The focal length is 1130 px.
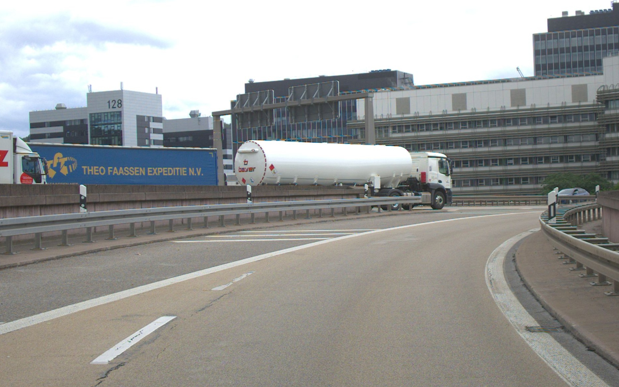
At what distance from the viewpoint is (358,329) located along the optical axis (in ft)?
38.1

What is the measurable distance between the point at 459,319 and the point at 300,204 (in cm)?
2566

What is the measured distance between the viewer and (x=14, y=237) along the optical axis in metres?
19.8

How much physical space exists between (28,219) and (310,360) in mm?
14649

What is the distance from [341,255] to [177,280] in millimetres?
6620

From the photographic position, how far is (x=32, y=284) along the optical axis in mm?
15695

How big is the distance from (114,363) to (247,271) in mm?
9136

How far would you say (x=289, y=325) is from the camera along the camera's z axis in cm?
1192

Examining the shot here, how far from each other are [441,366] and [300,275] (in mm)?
8672

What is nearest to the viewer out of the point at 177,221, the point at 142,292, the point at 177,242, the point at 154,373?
the point at 154,373

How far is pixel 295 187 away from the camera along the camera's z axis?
4640 centimetres

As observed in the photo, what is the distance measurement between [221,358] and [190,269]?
9.21 m

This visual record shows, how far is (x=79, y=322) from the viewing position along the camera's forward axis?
11792mm

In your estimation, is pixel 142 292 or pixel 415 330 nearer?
pixel 415 330

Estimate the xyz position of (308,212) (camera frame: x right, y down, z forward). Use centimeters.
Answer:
(-4, 70, 4257)

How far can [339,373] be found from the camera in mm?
9004

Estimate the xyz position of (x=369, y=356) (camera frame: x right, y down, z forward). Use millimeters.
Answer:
(525, 1419, 9925)

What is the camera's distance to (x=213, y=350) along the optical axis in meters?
10.1

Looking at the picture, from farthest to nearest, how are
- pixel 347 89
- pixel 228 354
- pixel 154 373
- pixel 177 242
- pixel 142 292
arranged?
pixel 347 89 > pixel 177 242 > pixel 142 292 > pixel 228 354 > pixel 154 373

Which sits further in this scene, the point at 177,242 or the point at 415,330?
the point at 177,242

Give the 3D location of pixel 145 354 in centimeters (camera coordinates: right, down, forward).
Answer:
(-142, 139, 982)

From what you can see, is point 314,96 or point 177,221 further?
point 314,96

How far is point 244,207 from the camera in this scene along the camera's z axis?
33.3m
